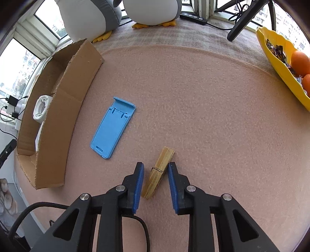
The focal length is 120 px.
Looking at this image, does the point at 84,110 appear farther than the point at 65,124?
Yes

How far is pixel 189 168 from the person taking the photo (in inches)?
4.79

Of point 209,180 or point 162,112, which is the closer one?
point 209,180

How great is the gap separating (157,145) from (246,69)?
0.601 feet

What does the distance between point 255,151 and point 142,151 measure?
0.454ft

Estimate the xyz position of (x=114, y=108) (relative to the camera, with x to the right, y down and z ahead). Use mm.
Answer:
(-56, -36, 153)

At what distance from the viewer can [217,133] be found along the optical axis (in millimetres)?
122

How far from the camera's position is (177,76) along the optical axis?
146 mm

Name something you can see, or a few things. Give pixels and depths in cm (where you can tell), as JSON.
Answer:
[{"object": "blue phone stand", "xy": [112, 128], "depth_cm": 14.5}, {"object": "wooden clothespin", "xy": [158, 171], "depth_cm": 11.6}, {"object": "yellow fruit bowl", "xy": [275, 58]}, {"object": "counter", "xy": [193, 96], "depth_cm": 13.6}]

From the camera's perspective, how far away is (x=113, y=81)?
6.58 inches

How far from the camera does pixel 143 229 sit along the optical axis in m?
0.116

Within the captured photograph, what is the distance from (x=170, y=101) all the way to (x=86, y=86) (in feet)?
0.468

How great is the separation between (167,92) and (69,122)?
0.153 metres

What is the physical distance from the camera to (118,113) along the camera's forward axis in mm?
147

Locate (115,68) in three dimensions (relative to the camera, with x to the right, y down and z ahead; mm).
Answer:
(-67, -111, 173)

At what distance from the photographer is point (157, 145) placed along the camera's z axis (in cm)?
13.4

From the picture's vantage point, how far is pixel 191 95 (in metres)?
0.137
